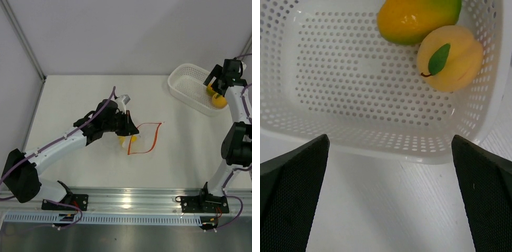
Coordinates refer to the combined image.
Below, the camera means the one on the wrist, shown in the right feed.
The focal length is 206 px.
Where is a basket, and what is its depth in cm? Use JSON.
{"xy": [350, 89], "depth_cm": 33.6}
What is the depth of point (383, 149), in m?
0.258
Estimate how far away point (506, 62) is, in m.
0.212
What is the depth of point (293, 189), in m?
0.098
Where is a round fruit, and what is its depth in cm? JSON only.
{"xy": [456, 60], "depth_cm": 22.6}
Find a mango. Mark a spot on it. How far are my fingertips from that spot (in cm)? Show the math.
Where the fingertips would meet: at (388, 150), depth ≈ 14.9 cm
Mango: at (417, 18), depth ≈ 24.8 cm
Ahead = object depth - fingertip depth = 24.8 - 14.9 = 9.9 cm
Right of the fingertips ≈ 3.4 cm
Down from the fingertips ≈ -14.9 cm
Distance = sqrt(ahead^2 + right^2 + down^2) = sqrt(9.9^2 + 3.4^2 + (-14.9)^2) = 18.2 cm
